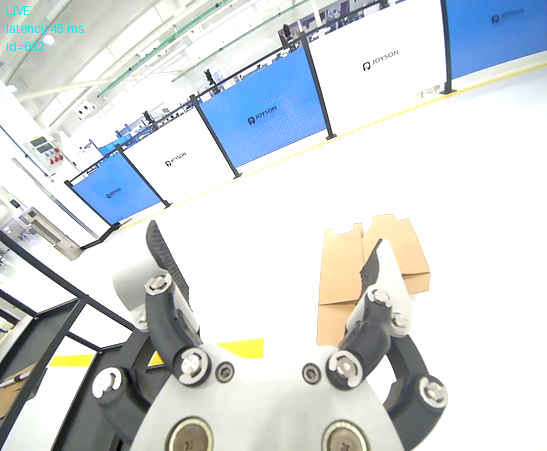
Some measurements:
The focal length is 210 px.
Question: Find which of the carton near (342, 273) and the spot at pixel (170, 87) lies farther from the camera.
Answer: As for the carton near (342, 273) and the spot at pixel (170, 87), the farther away is the spot at pixel (170, 87).

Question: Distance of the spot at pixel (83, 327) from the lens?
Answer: The camera is separated from the spot at pixel (83, 327) by 161cm.

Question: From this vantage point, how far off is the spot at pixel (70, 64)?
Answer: The camera sees the spot at pixel (70, 64) at a depth of 343cm.

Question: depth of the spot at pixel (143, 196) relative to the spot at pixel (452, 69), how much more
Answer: Depth-wise, the spot at pixel (143, 196) exceeds the spot at pixel (452, 69) by 117cm.

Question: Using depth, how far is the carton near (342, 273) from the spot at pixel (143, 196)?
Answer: The straight-line distance between the carton near (342, 273) and the spot at pixel (143, 196) is 363cm.

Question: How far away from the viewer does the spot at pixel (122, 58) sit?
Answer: The scene depth at the spot at pixel (122, 58) is 383cm.

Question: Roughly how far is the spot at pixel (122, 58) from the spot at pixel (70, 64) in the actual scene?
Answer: Straight-line distance, the spot at pixel (122, 58) to the spot at pixel (70, 64): 95cm.

